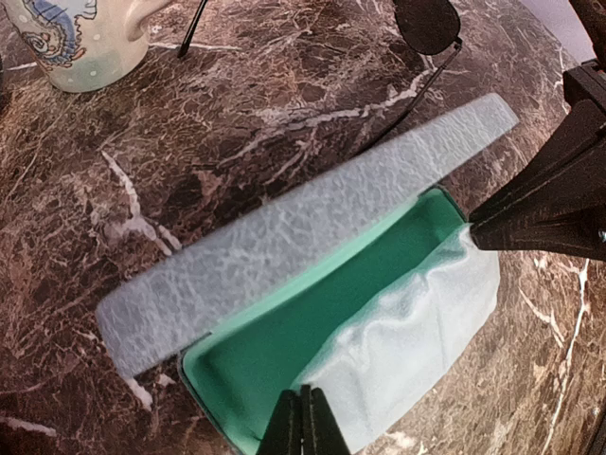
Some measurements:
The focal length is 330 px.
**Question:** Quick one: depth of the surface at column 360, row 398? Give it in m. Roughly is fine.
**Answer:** 0.12 m, roughly.

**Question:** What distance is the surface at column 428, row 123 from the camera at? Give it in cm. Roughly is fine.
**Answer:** The surface at column 428, row 123 sits about 9 cm away.

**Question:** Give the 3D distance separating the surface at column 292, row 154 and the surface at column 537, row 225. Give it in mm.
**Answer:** 126 mm or so.

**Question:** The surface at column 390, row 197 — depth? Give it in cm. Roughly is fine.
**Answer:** Estimated at 8 cm.

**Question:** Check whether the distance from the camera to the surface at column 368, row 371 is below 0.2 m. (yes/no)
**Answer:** Yes

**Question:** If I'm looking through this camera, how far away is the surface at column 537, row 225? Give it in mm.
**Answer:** Its depth is about 113 mm.

